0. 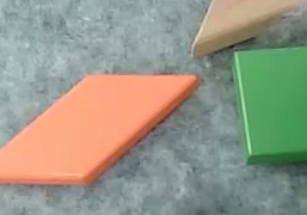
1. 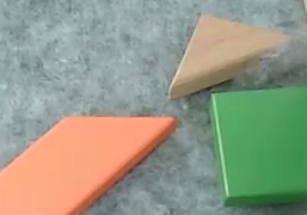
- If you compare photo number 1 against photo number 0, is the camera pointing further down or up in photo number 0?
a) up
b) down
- b)
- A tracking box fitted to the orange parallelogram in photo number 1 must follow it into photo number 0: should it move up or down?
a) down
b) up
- b)
